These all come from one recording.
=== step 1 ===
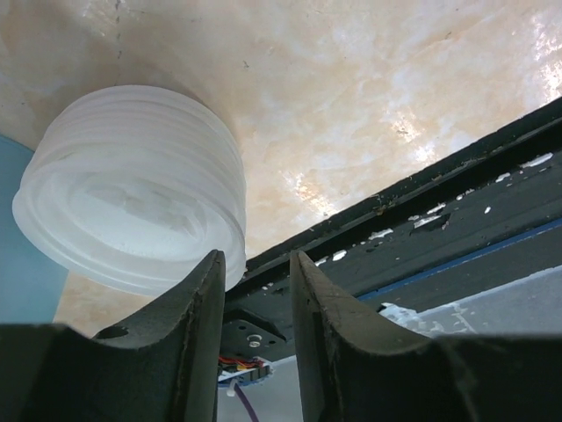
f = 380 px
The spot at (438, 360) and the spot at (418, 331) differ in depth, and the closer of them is the spot at (438, 360).
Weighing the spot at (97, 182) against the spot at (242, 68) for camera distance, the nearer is the spot at (97, 182).
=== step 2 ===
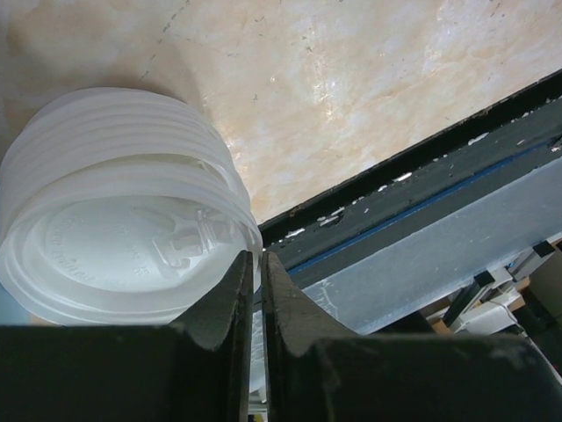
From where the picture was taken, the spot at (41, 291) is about fourteen centimetres away.
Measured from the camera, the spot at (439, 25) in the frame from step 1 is fifteen centimetres away.
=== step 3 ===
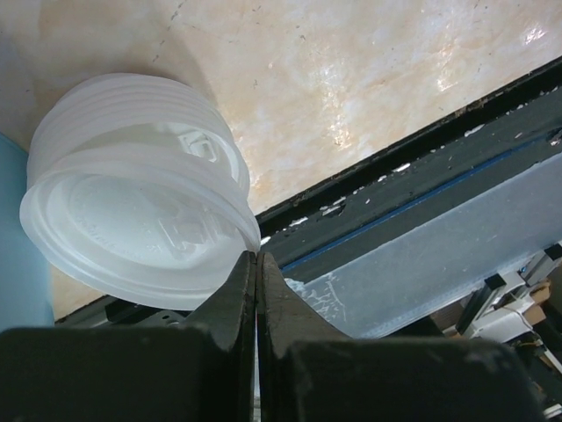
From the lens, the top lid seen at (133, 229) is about fifteen centimetres away.
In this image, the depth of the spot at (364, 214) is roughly thirty-five centimetres.
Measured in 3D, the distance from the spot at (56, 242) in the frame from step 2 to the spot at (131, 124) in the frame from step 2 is five centimetres.
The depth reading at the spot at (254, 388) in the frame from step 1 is forty-five centimetres.
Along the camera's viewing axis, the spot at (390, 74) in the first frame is seventeen centimetres out.
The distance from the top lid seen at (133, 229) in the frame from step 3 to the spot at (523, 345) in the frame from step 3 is one hundred eight centimetres.
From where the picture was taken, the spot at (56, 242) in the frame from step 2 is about thirteen centimetres away.
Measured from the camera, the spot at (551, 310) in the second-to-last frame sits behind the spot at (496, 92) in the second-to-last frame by three hundred seventy centimetres.
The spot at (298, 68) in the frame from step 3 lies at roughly nineteen centimetres from the camera.
